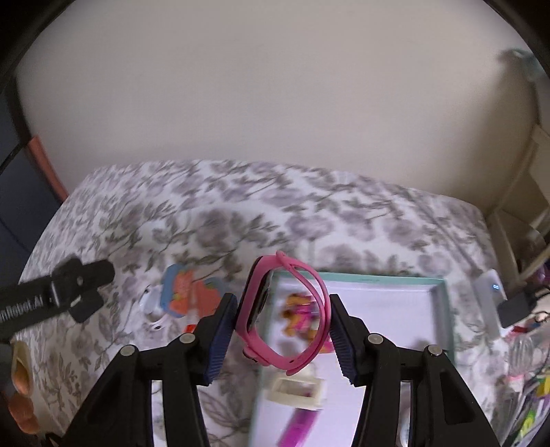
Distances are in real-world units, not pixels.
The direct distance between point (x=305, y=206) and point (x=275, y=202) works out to five centimetres.
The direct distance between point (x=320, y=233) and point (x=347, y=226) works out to five centimetres.
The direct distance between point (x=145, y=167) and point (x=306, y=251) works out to fifty-one centimetres.
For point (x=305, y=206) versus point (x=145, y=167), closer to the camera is point (x=305, y=206).
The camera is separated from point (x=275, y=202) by thirty-five centimetres.
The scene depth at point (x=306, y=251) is twenty-nine centimetres.
